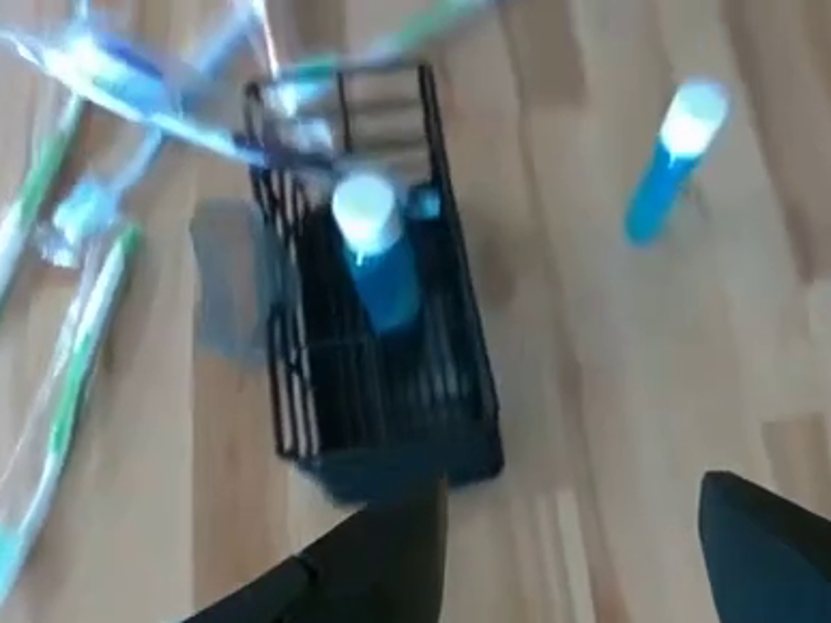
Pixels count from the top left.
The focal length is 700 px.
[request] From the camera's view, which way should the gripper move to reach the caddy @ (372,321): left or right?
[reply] left
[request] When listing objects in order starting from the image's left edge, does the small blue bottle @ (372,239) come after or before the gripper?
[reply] before
